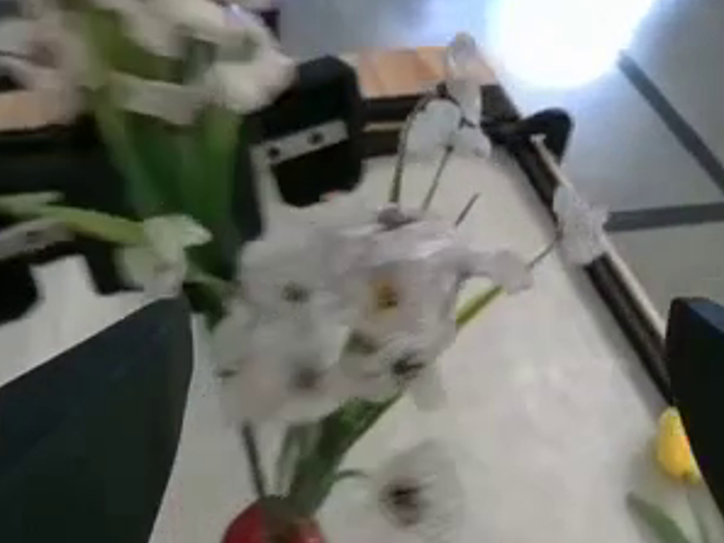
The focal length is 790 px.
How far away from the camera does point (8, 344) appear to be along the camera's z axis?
591 millimetres

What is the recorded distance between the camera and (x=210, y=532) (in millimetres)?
508

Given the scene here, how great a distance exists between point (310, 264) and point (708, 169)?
87.33 inches

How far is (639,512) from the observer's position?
0.54 meters

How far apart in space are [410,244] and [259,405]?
0.222 feet

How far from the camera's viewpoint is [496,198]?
29.42 inches

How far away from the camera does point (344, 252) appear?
23.9 centimetres

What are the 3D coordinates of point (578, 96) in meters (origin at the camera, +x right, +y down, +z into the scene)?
(0.674, -0.547, 2.407)

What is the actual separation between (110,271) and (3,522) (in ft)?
0.82

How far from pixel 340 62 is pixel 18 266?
0.496 ft

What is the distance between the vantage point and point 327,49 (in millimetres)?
2479

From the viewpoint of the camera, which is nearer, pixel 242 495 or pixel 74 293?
pixel 242 495

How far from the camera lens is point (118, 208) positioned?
28.2 cm

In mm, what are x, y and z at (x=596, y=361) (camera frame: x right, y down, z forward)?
(183, 69, 624)

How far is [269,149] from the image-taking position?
332 millimetres

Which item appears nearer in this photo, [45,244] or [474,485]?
[45,244]

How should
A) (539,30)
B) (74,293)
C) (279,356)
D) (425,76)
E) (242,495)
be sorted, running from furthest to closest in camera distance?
(539,30), (425,76), (74,293), (242,495), (279,356)

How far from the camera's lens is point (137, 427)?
0.09 metres

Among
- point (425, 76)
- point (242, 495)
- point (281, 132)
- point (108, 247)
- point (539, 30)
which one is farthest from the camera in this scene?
point (539, 30)

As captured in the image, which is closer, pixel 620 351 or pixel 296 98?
pixel 296 98

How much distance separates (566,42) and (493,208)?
2.10 meters

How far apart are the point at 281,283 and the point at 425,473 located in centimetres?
32.8

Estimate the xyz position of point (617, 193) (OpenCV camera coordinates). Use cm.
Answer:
(68.8, -21.2, 210.3)
